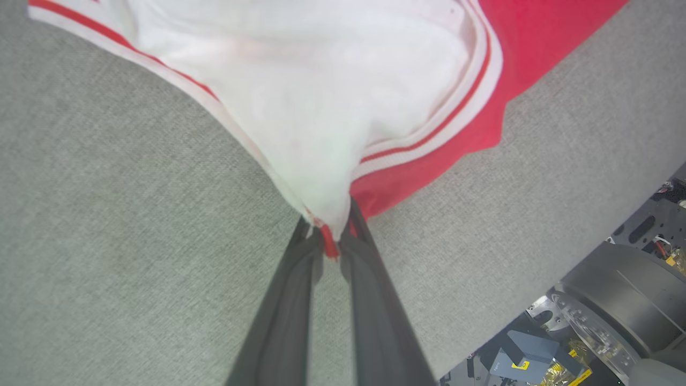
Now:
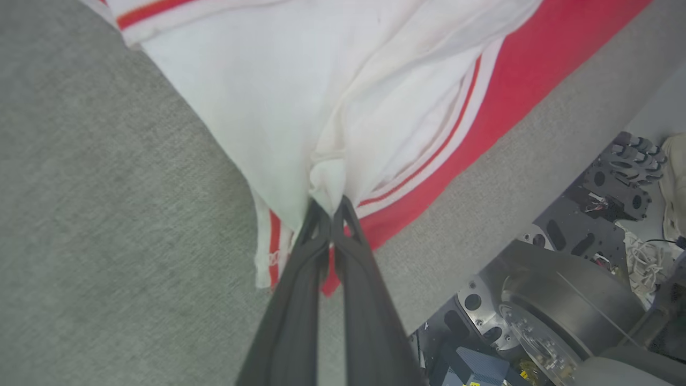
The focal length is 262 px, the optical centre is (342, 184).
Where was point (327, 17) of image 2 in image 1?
[420, 116]
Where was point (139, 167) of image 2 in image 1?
[264, 255]
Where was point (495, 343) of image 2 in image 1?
[545, 325]
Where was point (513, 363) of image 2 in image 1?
[563, 343]
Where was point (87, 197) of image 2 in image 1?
[226, 281]
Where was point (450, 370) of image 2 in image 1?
[501, 350]
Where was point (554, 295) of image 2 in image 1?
[610, 289]
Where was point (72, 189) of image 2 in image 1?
[213, 276]
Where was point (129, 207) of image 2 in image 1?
[259, 285]
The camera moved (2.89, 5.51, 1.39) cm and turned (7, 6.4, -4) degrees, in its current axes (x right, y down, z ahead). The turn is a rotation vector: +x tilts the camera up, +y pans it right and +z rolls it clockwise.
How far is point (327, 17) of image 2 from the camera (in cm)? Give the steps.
Same point in image 1: (420, 116)
Lens distortion: small
Without the rotation = (420, 116) rotated by (-7, -6.4, 4) degrees = (391, 155)
Parallax in y = 155 - 17 = 138 px
Pixels from centre = 155 - 184 = -29 px
Depth = (focal length * move down - pixels from centre * move ahead) / parallax = (262 * 5.51 - (-29) * 1.39) / 138 = (1443.62 - (-40.31)) / 138 = 1483.93 / 138 = 10.8 cm
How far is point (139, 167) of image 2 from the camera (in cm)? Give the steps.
Same point in image 1: (264, 255)
Lens distortion: small
Without the rotation = (264, 255) rotated by (-7, -6.4, 4) degrees = (220, 287)
Parallax in y = 287 - 167 = 120 px
Pixels from centre = 287 - 184 = 103 px
Depth = (focal length * move down - pixels from centre * move ahead) / parallax = (262 * 5.51 - 103 * 1.39) / 120 = (1443.62 - 143.17) / 120 = 1300.45 / 120 = 10.8 cm
